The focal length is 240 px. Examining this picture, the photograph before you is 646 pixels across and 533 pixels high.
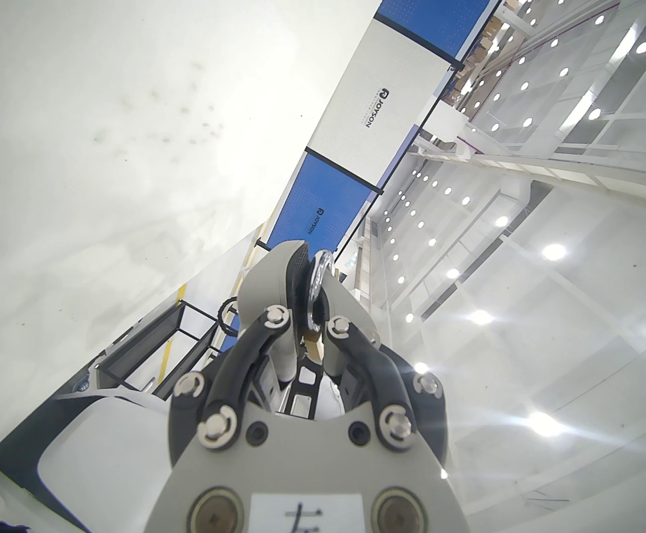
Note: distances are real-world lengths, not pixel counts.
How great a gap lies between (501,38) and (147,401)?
14762 mm

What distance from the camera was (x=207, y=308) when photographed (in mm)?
3106

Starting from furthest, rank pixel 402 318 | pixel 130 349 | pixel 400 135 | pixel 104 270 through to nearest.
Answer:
pixel 402 318, pixel 400 135, pixel 130 349, pixel 104 270

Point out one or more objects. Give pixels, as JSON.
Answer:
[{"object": "shiny silver metal ring", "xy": [318, 279]}]

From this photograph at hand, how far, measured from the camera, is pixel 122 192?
0.162 metres

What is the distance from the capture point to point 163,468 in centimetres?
33.0

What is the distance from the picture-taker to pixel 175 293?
201.0cm

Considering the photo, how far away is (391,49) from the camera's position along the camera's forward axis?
2228mm

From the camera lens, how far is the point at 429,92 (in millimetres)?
2321

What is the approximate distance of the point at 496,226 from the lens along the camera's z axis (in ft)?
27.021

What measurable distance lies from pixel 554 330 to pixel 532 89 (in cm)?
819.3

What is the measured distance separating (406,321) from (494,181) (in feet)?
20.773

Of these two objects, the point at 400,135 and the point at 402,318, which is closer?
the point at 400,135

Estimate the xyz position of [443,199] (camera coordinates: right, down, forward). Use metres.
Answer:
(5.661, -2.944, 10.381)

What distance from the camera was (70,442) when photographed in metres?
0.303

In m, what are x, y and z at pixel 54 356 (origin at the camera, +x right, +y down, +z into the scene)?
(-0.223, 0.077, 0.190)

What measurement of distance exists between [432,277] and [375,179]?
8019mm

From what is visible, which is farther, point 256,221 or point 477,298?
point 477,298
